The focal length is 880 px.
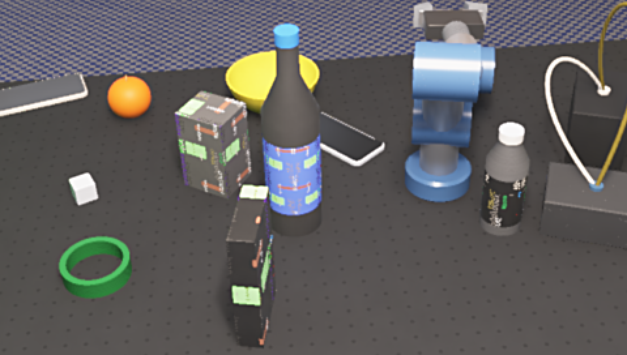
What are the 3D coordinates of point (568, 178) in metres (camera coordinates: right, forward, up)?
(0.345, 1.214, 0.000)

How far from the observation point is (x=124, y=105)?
142.3 centimetres

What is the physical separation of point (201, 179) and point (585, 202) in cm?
53.3

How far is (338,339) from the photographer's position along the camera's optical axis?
107.2 centimetres

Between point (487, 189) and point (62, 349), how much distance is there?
1.909 ft

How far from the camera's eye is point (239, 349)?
106.3 centimetres

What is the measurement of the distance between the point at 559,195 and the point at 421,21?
469mm

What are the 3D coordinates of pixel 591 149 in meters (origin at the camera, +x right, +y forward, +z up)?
(0.405, 1.312, 0.042)

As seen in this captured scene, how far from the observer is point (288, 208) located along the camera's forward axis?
1.189 m

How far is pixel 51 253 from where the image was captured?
1.202 meters

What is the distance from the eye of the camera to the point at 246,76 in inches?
59.18

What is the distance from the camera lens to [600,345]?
3.476 feet

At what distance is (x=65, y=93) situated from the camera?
1517mm

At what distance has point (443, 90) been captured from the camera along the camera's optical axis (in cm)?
106.7

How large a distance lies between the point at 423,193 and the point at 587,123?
0.257 meters

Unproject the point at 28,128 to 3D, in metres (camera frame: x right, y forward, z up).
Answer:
(-0.476, 1.448, 0.081)
